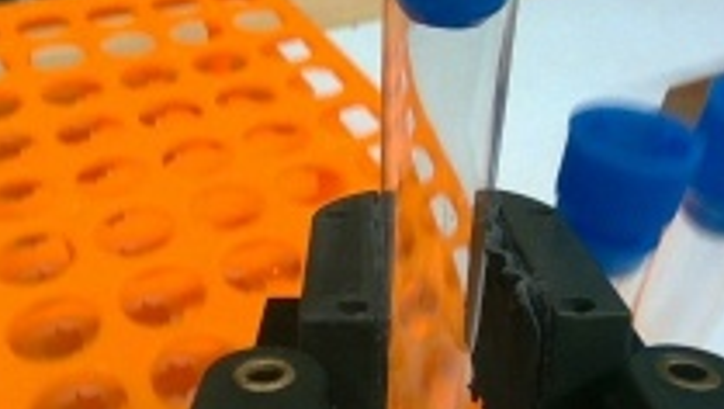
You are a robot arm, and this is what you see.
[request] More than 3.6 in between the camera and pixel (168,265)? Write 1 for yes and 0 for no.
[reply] 1
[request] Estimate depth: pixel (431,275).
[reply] Looks like 7.8 cm.
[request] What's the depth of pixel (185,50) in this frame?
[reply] I'd estimate 24.2 cm.
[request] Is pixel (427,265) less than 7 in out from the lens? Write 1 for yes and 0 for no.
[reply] 1
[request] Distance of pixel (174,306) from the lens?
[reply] Looks like 16.0 cm.
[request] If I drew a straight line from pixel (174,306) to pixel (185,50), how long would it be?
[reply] approx 10.9 cm
